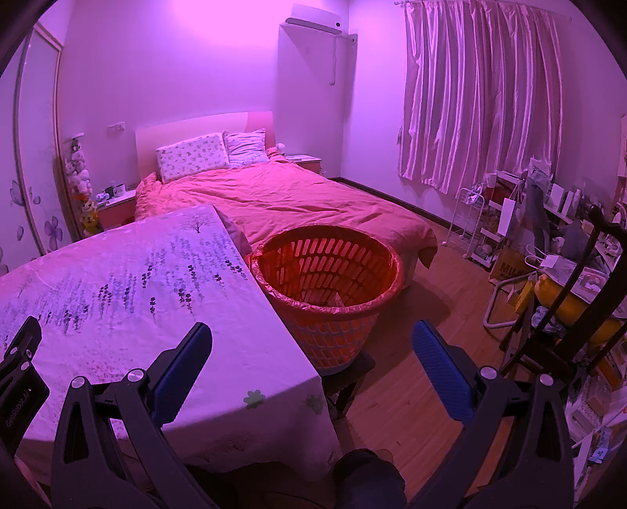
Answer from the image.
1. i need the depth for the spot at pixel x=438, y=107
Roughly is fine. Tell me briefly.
The camera is 1.82 m from the spot at pixel x=438, y=107.
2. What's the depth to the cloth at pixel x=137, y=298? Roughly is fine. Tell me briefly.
It's 0.30 m away.
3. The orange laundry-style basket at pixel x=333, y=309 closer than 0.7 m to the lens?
Yes.
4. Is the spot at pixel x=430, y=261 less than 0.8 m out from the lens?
No.
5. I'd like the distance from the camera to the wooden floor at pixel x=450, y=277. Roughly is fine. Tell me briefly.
The camera is 1.53 m from the wooden floor at pixel x=450, y=277.
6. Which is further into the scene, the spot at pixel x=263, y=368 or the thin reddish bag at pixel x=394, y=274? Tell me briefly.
My answer is the thin reddish bag at pixel x=394, y=274.
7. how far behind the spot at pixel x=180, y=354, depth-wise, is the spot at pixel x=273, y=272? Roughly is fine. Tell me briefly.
Just about 0.42 m.
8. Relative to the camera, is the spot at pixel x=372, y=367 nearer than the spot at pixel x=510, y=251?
Yes.
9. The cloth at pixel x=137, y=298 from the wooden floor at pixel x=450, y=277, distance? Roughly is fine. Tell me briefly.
About 1.76 m apart.
